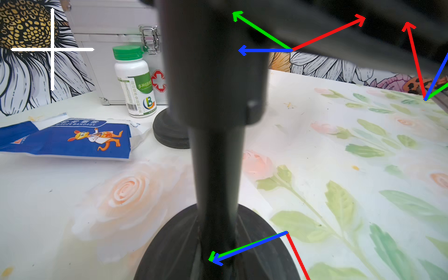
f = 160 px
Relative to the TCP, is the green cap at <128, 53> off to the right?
No

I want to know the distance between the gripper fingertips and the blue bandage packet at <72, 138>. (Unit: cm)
20.4 cm

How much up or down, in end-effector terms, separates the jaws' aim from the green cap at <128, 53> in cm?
8.4 cm up

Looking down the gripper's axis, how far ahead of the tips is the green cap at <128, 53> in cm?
21.0 cm

